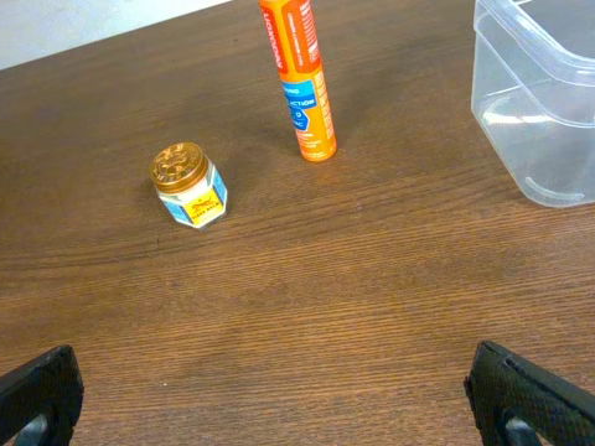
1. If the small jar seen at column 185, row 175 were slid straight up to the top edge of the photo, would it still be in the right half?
no
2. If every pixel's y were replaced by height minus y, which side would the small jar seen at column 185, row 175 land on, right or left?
left
